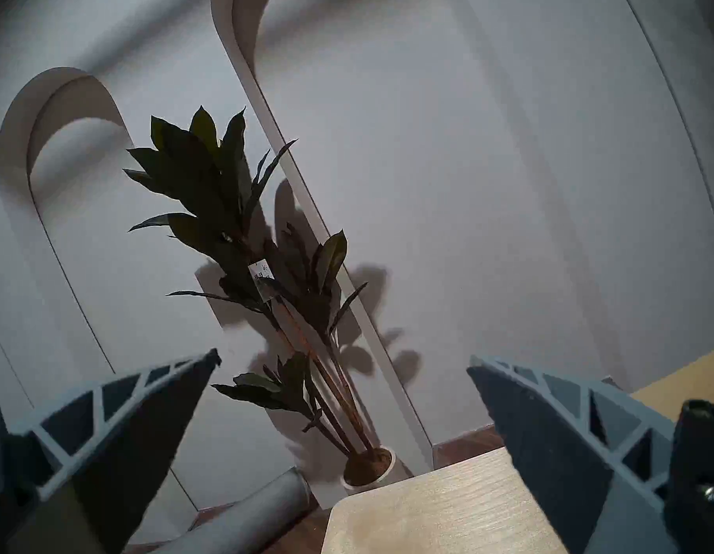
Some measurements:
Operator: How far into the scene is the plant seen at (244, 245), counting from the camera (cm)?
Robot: Roughly 119.7 cm from the viewpoint.
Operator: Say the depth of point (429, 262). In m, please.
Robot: Depth: 1.496 m.
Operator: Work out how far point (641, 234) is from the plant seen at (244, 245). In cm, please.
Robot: It comes to 132.1 cm.
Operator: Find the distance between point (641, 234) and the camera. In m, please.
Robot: Roughly 1.203 m from the viewpoint.
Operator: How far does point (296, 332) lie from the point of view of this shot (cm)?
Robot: About 130.5 cm from the camera.
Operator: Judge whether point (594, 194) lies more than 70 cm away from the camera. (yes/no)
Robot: Yes.
